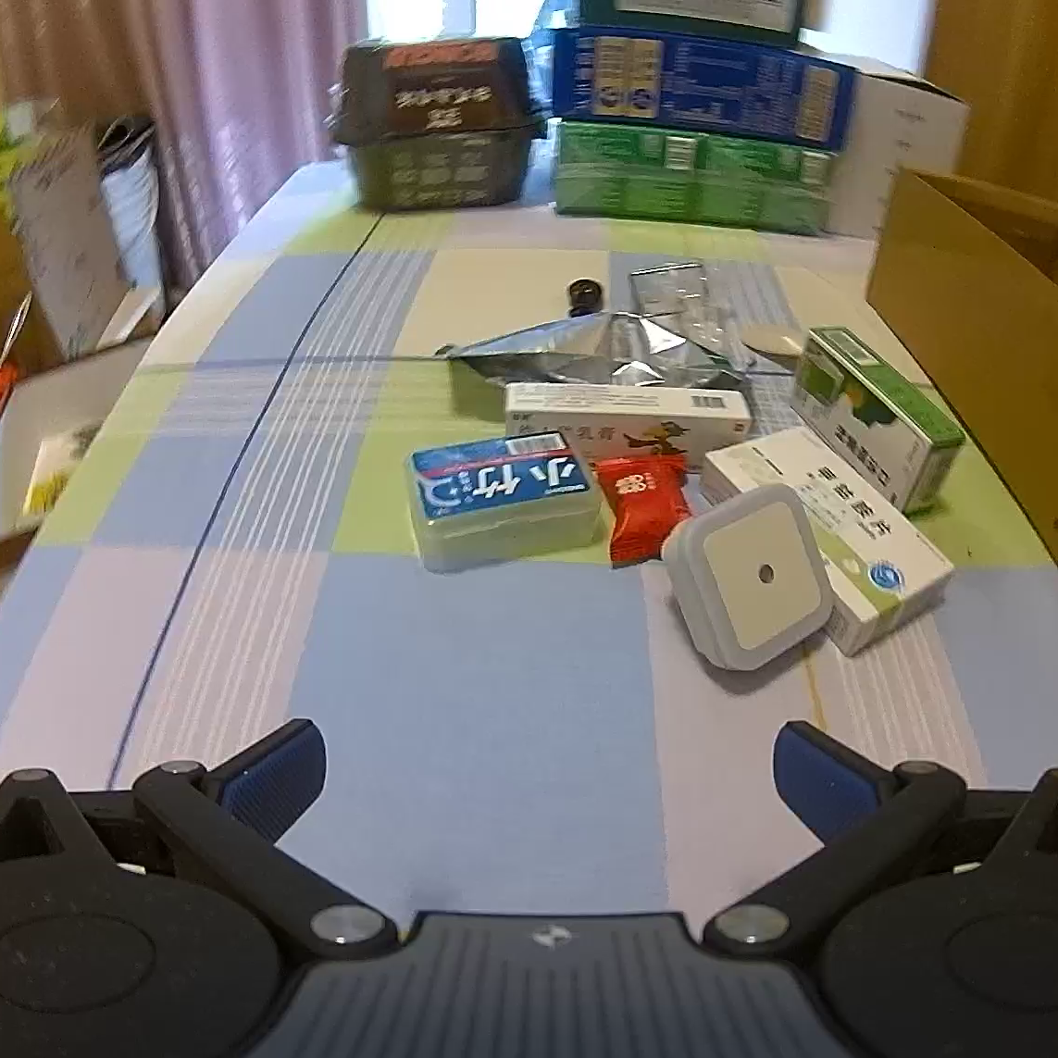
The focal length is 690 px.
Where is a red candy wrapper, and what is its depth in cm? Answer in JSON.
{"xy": [644, 488], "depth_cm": 32.2}
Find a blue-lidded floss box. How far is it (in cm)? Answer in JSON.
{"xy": [505, 497], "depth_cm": 30.2}
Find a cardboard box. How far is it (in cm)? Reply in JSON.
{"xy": [886, 572], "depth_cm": 28.7}
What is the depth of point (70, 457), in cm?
74.9
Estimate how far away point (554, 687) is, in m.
0.276
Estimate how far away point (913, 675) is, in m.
0.279
